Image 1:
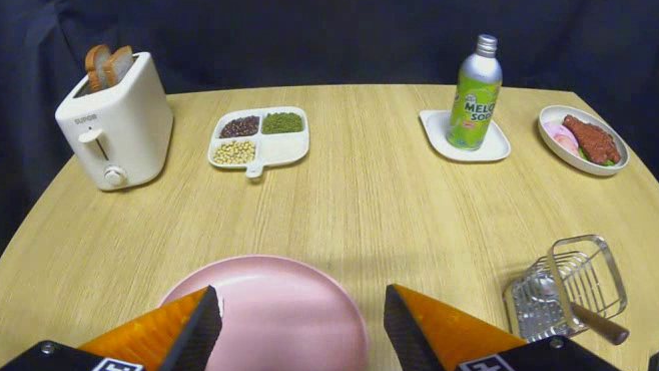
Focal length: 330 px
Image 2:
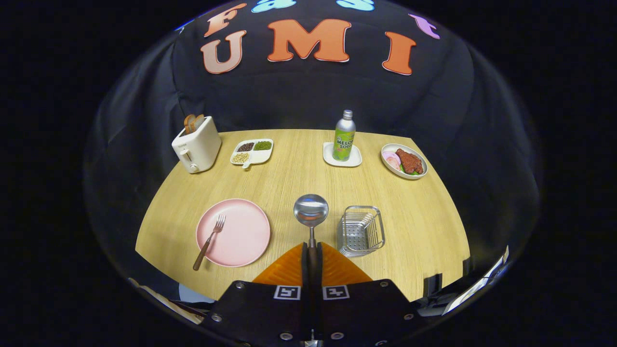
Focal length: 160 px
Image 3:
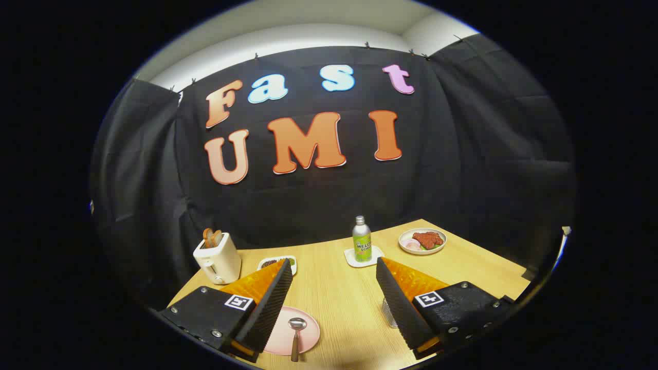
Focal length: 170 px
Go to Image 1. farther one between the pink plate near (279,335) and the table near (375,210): The table
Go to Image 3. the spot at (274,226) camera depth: 82.3 cm
